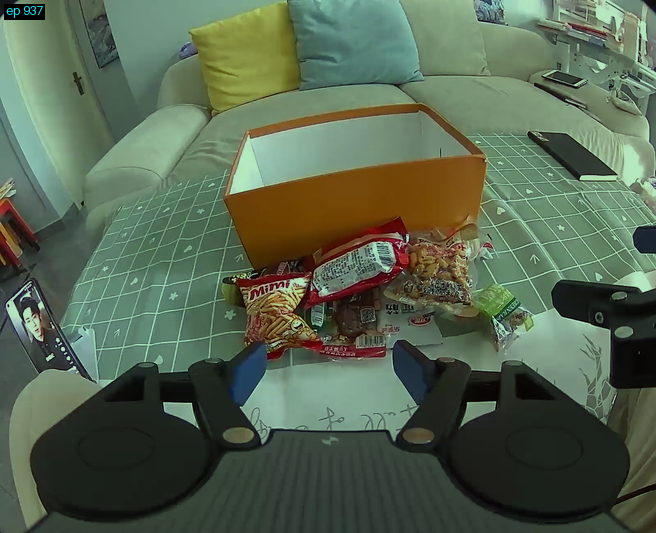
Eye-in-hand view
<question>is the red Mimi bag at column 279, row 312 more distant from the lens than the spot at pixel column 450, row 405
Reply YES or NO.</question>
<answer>YES.</answer>
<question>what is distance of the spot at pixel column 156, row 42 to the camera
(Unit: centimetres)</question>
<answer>About 97.5 cm.</answer>
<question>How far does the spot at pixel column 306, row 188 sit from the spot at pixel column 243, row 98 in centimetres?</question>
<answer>About 91.8 cm.</answer>
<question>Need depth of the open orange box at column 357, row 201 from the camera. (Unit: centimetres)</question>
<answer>About 32.0 cm.</answer>
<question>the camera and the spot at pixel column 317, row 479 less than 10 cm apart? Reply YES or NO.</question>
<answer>YES.</answer>
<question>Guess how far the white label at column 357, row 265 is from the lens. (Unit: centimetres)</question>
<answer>About 28.4 cm.</answer>
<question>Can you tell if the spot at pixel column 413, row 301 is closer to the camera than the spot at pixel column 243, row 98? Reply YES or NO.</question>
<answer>YES.</answer>
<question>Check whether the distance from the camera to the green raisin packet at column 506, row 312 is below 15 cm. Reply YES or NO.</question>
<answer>NO.</answer>
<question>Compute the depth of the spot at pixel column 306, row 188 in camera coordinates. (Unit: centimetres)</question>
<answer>About 30.1 cm.</answer>
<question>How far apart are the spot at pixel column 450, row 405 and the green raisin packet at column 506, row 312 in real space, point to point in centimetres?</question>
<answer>About 21.5 cm.</answer>
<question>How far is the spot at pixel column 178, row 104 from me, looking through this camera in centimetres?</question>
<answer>About 101.8 cm.</answer>
